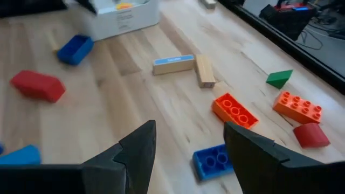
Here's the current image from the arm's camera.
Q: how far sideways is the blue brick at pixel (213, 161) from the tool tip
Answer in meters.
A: right by 0.035 m
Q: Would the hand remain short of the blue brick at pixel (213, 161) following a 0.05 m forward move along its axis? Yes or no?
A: yes
